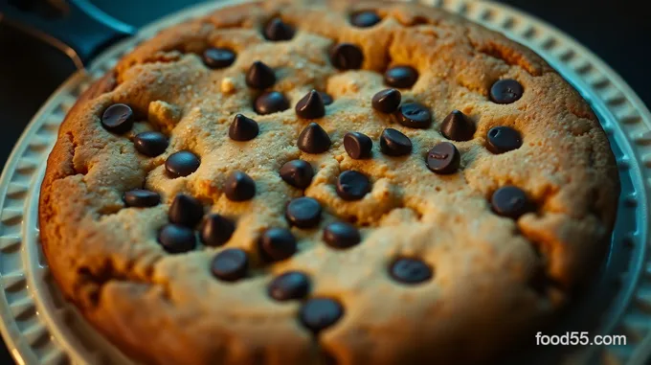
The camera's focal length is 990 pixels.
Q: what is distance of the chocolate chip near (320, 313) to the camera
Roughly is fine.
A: 0.25 m
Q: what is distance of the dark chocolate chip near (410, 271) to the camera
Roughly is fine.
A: 0.25 m
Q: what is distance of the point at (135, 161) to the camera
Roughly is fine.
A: 0.29 m
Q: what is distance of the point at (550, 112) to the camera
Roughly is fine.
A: 0.29 m
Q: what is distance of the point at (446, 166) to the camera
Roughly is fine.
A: 0.28 m
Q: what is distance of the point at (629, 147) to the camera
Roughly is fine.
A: 0.31 m
